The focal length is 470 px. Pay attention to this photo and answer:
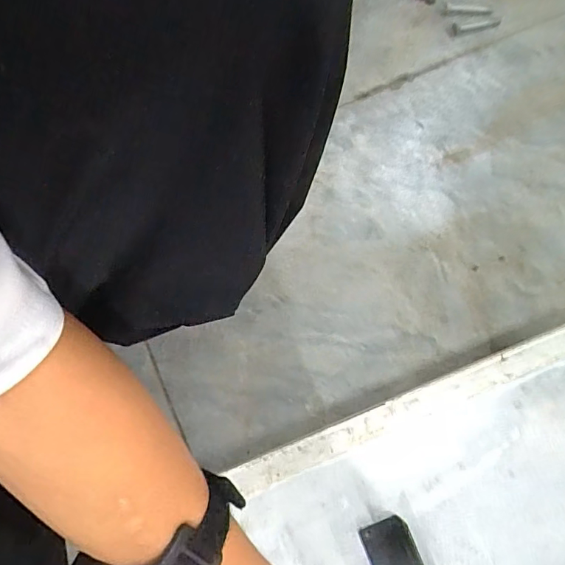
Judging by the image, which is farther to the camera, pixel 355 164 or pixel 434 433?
pixel 355 164

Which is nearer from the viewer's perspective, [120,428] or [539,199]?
[120,428]

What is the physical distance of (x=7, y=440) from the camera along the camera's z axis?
0.18 m

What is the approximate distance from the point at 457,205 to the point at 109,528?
0.47 m

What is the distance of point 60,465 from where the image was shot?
0.19 metres

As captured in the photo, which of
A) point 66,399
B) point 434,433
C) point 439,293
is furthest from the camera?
point 439,293

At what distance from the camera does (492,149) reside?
548 millimetres

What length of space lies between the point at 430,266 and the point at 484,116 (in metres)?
0.20

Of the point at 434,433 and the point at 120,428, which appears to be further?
the point at 434,433

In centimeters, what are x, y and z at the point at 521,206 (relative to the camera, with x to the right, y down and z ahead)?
(27.3, -8.7, 53.8)

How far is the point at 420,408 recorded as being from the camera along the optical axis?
1.523ft

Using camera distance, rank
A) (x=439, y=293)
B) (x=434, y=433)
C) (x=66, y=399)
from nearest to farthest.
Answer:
(x=66, y=399)
(x=434, y=433)
(x=439, y=293)

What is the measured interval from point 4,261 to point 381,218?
436 mm

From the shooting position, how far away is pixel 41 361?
0.18 metres

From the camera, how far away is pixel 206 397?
492 millimetres

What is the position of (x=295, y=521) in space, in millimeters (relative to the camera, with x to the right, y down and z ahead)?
(12, 228, 450)

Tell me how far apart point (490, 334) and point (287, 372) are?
220 millimetres

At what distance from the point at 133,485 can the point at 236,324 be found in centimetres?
29.4

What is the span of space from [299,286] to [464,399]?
0.657 ft

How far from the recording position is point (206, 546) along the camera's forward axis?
0.23 metres

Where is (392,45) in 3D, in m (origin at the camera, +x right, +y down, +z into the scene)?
(0.133, -0.285, 0.567)

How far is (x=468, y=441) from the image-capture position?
1.526ft

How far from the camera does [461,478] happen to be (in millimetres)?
459
